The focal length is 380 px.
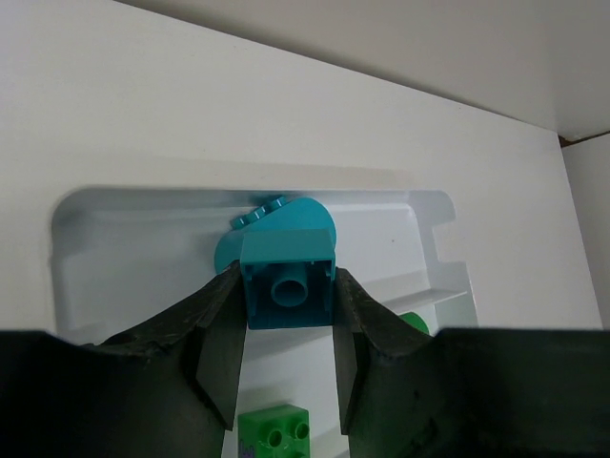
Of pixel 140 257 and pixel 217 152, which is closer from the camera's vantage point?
pixel 140 257

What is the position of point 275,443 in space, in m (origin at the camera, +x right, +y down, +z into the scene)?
(-0.014, 0.101, 0.178)

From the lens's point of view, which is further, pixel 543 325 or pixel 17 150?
pixel 543 325

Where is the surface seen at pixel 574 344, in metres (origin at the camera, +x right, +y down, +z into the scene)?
(0.024, 0.010, 0.033)

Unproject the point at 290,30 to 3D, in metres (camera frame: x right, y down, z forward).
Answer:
(-0.010, -0.135, 0.247)

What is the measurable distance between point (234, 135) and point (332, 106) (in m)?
0.091

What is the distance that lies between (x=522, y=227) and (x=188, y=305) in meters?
0.454

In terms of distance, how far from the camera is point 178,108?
0.204 metres

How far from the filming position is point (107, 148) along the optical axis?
178 mm

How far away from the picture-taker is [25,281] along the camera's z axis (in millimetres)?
149

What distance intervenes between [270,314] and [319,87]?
194 mm

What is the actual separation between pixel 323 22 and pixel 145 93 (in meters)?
0.127

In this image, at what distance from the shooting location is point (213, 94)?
21.9cm

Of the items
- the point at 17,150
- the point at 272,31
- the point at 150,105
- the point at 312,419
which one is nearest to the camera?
the point at 17,150

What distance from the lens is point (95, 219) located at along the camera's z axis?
0.550 ft

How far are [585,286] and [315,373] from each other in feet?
1.679

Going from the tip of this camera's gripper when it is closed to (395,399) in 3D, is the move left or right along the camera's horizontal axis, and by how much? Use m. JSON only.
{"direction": "right", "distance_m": 0.019}

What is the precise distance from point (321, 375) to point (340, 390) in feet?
0.391

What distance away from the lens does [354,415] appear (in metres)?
0.086

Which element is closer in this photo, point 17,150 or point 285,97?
point 17,150

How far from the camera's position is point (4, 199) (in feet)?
0.494

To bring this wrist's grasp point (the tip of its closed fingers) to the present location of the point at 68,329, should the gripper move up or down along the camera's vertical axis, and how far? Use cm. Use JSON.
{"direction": "down", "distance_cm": 2.4}

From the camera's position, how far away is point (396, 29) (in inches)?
10.36

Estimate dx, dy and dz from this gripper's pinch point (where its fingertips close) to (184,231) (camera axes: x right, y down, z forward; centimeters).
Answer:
(-5.6, -1.7, 4.2)

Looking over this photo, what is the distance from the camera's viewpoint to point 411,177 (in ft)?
1.065

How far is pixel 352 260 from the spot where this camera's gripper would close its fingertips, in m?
0.119

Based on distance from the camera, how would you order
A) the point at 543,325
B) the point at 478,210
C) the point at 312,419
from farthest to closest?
the point at 543,325 > the point at 478,210 > the point at 312,419
